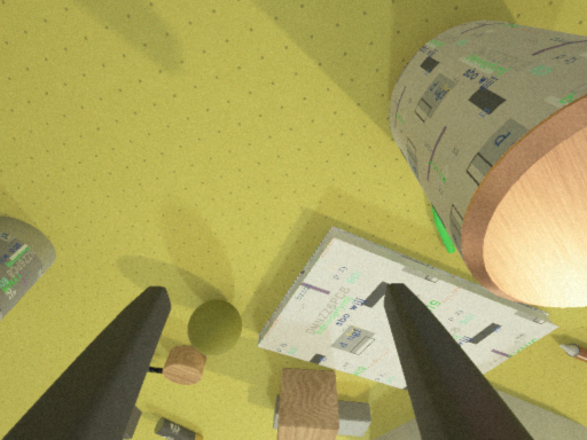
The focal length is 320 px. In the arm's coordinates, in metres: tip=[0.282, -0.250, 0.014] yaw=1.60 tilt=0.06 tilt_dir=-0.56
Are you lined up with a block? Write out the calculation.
Block: pixel (307, 405)
Where the gripper would land: (285, 210)
Gap right in the picture ≈ 0.017 m
Gap up in the picture ≈ -0.195 m
Picture right, in the arm's axes = (cos(yaw), sin(yaw)) = (cos(1.60), sin(1.60)) = (-0.029, 1.000)
Picture up, in the arm's axes = (-sin(yaw), cos(yaw)) = (-1.000, -0.029)
Move = gap right × picture right + gap up × picture up = 0.017 × (-0.029, 1.000) + (-0.195) × (-1.000, -0.029) = (0.195, 0.023) m
Target = tip + move = (0.282, -0.250) + (0.195, 0.023) = (0.477, -0.227) m
Distance to move = √(0.195² + 0.023²) = 0.196 m
Lined up (within 0.02 m)? 0.196 ≥ 0.02, so no
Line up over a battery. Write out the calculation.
Battery: pixel (174, 431)
Where the gripper would land: (285, 210)
Gap right in the picture ≈ -0.147 m
Gap up in the picture ≈ -0.327 m
Picture right, in the arm's axes = (cos(yaw), sin(yaw)) = (cos(1.60), sin(1.60)) = (-0.029, 1.000)
Picture up, in the arm's axes = (-sin(yaw), cos(yaw)) = (-1.000, -0.029)
Move = gap right × picture right + gap up × picture up = -0.147 × (-0.029, 1.000) + (-0.327) × (-1.000, -0.029) = (0.331, -0.138) m
Target = tip + move = (0.282, -0.250) + (0.331, -0.138) = (0.613, -0.388) m
Distance to move = √(0.331² + (-0.138)²) = 0.359 m
Lined up before the move (within 0.02 m)? 0.359 ≥ 0.02, so no
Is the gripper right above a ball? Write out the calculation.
Ball: pixel (214, 328)
Where the gripper would land: (285, 210)
Gap right in the picture ≈ -0.052 m
Gap up in the picture ≈ -0.083 m
Picture right, in the arm's axes = (cos(yaw), sin(yaw)) = (cos(1.60), sin(1.60)) = (-0.029, 1.000)
Picture up, in the arm's axes = (-sin(yaw), cos(yaw)) = (-1.000, -0.029)
Move = gap right × picture right + gap up × picture up = -0.052 × (-0.029, 1.000) + (-0.083) × (-1.000, -0.029) = (0.085, -0.050) m
Target = tip + move = (0.282, -0.250) + (0.085, -0.050) = (0.367, -0.300) m
Distance to move = √(0.085² + (-0.050)²) = 0.099 m
Lined up (within 0.02 m)? 0.099 ≥ 0.02, so no
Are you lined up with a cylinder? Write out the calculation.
Cylinder: pixel (185, 366)
Where the gripper would land: (285, 210)
Gap right in the picture ≈ -0.096 m
Gap up in the picture ≈ -0.160 m
Picture right, in the arm's axes = (cos(yaw), sin(yaw)) = (cos(1.60), sin(1.60)) = (-0.029, 1.000)
Picture up, in the arm's axes = (-sin(yaw), cos(yaw)) = (-1.000, -0.029)
Move = gap right × picture right + gap up × picture up = -0.096 × (-0.029, 1.000) + (-0.160) × (-1.000, -0.029) = (0.163, -0.091) m
Target = tip + move = (0.282, -0.250) + (0.163, -0.091) = (0.445, -0.341) m
Distance to move = √(0.163² + (-0.091)²) = 0.187 m
Lined up (within 0.02 m)? 0.187 ≥ 0.02, so no
